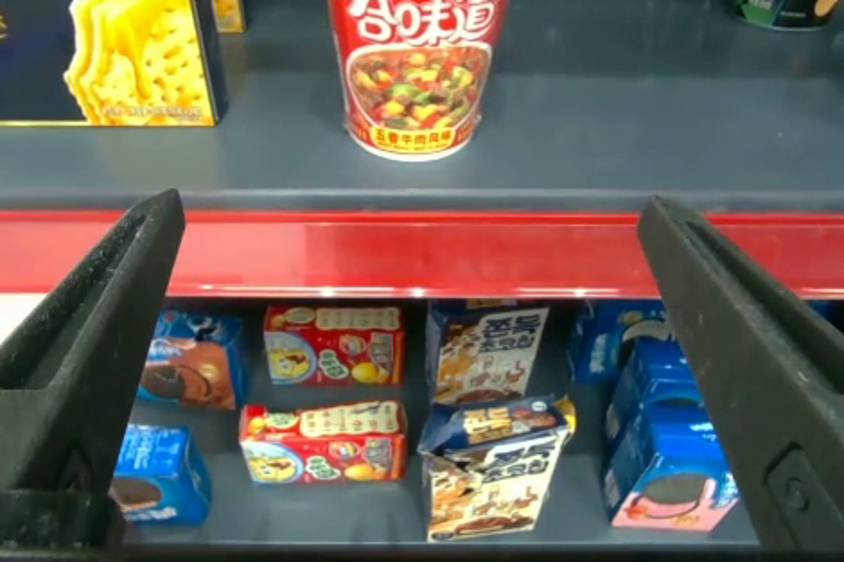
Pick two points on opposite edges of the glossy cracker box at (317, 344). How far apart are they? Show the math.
Real size ~ 14.7 cm
Edge pixels: (266, 344), (403, 344)
Size in pixels = 403 - 266 = 137 px
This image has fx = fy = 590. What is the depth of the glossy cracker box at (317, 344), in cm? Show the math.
Depth = focal length * real size / size in pixels = 590 * 14.7 / 137 = 63.3 cm
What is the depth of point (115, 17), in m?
0.273
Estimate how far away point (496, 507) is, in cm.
51.2
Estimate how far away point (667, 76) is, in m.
0.363
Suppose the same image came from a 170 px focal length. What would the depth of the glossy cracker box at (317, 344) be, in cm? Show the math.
Depth = focal length * real size / size in pixels = 170 * 14.7 / 137 = 18.2 cm
